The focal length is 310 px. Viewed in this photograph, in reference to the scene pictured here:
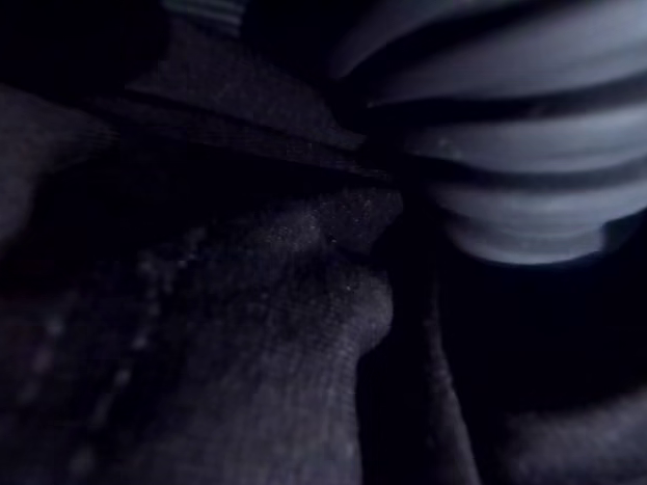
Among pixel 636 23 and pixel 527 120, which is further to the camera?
pixel 527 120

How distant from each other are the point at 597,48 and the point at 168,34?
0.07 meters

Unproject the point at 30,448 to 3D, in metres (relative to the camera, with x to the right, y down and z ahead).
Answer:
(-0.032, 0.023, 0.034)

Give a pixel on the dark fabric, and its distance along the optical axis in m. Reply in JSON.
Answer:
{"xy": [268, 335], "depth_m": 0.053}

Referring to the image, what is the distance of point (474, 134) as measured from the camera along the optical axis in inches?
2.90

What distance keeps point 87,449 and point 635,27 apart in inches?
3.17

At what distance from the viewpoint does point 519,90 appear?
0.06 metres

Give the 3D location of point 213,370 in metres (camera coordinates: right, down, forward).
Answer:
(-0.017, 0.020, 0.047)

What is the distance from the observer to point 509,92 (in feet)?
0.21

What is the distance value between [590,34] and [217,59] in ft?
0.22

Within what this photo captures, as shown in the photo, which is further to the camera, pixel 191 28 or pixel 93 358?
pixel 191 28

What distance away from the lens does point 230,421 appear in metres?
0.05

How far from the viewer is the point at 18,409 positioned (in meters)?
0.04

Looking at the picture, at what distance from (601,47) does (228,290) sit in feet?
0.20

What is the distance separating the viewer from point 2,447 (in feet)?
0.11

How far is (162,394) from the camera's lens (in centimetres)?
4.4

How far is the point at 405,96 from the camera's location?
0.06 meters

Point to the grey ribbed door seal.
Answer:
(529, 169)
